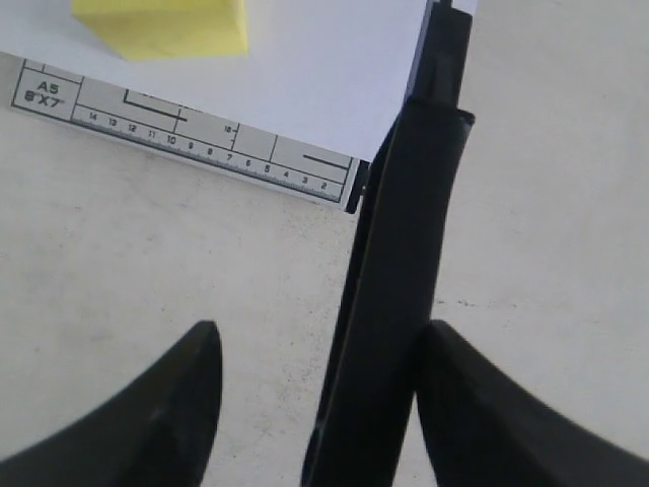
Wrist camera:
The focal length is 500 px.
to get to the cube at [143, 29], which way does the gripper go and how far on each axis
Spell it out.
Left: seven centimetres, up: seven centimetres, forward: twelve centimetres.

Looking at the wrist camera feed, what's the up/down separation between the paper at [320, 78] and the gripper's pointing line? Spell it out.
Up: five centimetres.

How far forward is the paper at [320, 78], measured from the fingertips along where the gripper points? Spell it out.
Sixteen centimetres.

